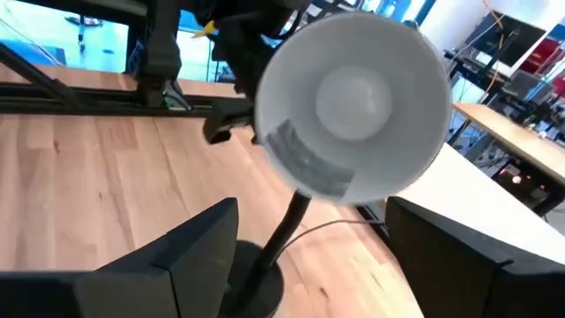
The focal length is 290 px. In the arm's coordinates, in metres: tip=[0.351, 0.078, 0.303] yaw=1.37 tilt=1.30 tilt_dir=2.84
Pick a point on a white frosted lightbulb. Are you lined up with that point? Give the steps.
White frosted lightbulb: at (354, 95)
Going straight down, the gripper lands: below the image
Error right in the image ~ 0.043 m
Error up in the image ~ 0.132 m
Image right, in the arm's axes = (cos(yaw), sin(yaw)) = (cos(1.37), sin(1.37)) = (0.199, 0.980)
Image up, in the arm's axes = (-sin(yaw), cos(yaw)) = (-0.980, 0.199)
Move = error right * image right + error up * image up = 0.043 * (0.199, 0.980) + 0.132 * (-0.980, 0.199) = (-0.121, 0.068) m
Goal = tip + move = (0.351, 0.078) + (-0.121, 0.068) = (0.230, 0.146) m
Length of the move = sqrt((-0.121)**2 + 0.068**2) = 0.139 m
Lined up (within 0.02 m)? 0.139 >= 0.02, so no
